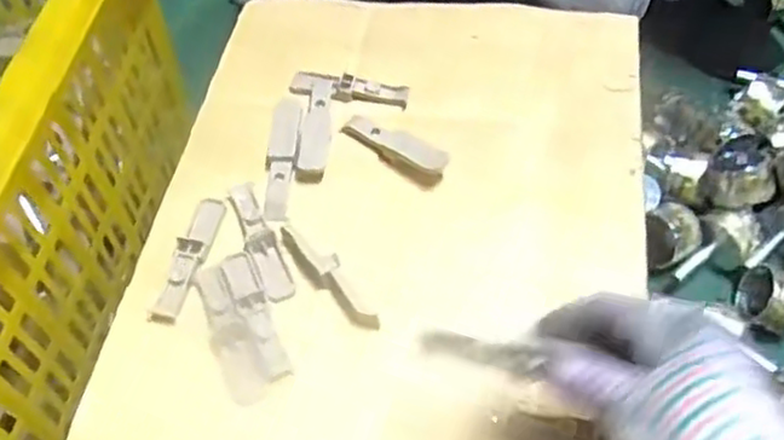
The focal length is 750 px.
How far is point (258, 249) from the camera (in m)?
0.522
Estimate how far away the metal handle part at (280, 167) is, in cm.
55.9
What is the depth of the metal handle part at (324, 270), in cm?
49.7
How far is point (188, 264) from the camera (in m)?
0.518
